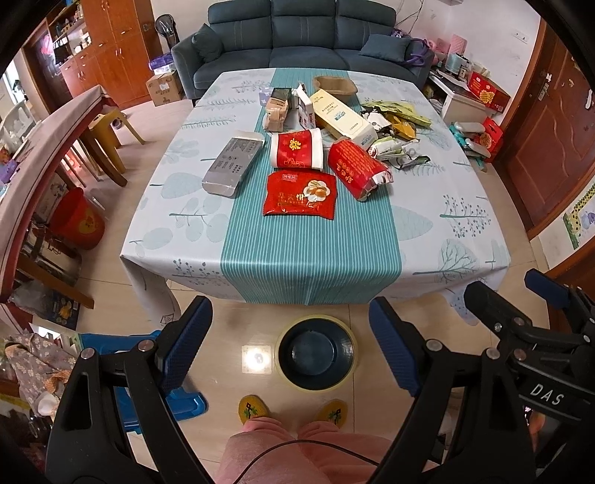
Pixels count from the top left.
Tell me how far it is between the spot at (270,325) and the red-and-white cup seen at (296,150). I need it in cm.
73.6 cm

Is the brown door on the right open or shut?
It looks shut

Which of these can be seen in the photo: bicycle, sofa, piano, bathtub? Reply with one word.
Sofa

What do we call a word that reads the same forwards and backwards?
It is called a palindrome.

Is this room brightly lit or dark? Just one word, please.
Bright

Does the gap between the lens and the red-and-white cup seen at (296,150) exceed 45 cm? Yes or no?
No

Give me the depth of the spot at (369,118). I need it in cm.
36.9 cm

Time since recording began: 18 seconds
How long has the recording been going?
18 seconds

